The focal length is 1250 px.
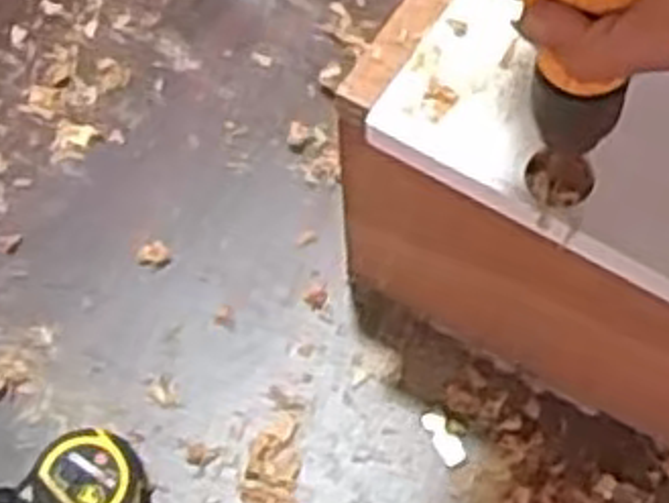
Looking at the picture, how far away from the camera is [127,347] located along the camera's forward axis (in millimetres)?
839

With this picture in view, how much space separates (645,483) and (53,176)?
0.458 meters

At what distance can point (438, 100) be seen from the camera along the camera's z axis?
0.638 metres

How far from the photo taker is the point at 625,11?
1.465 ft

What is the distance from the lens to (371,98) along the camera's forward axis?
669 mm

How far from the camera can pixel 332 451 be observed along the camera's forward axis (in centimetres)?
79.4

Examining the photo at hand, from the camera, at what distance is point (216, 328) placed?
33.18 inches

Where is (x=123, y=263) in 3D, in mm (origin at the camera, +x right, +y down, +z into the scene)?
(-144, 9, 867)

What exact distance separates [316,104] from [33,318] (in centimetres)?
24.8

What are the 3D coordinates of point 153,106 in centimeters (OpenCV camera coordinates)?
(-13.0, -10.4, 92.5)

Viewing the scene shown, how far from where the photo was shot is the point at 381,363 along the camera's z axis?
82.1 centimetres

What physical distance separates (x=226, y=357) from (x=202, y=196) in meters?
0.123

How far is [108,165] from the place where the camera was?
905 mm

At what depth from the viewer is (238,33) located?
956 millimetres

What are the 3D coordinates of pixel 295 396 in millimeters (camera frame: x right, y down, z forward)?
(-25, 94, 816)
